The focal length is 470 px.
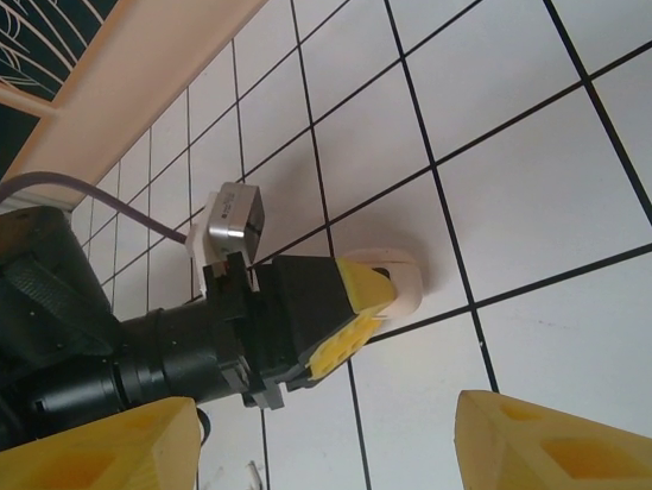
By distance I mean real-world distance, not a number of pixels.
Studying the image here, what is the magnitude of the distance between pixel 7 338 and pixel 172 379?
0.08 meters

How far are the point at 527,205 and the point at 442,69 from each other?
124 mm

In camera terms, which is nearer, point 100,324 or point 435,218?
point 100,324

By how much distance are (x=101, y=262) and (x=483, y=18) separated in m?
0.61

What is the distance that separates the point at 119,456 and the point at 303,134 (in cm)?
38.1

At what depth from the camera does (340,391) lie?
0.33 meters

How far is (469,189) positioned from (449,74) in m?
0.09

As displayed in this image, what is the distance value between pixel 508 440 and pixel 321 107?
37.9cm

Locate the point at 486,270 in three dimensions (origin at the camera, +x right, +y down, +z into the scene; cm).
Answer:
(9.5, 1.5, 27.9)

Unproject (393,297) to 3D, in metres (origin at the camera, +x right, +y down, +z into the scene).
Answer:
(0.039, 0.030, 0.269)

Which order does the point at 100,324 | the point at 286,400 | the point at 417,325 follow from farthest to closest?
the point at 286,400, the point at 417,325, the point at 100,324

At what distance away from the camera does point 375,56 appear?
0.38 m

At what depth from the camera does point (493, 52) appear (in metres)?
0.31

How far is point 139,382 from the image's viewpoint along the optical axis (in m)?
0.23

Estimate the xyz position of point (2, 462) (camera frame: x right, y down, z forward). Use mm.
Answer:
(-47, 31, 66)

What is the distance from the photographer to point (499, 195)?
0.929 ft

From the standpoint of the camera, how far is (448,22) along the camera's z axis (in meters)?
0.34

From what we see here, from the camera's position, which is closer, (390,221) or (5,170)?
(390,221)

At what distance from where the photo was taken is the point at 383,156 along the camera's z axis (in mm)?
354

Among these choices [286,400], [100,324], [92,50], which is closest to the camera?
[100,324]

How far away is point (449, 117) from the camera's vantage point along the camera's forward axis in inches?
12.62

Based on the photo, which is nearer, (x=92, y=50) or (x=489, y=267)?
(x=489, y=267)

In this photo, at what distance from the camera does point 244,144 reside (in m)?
0.49
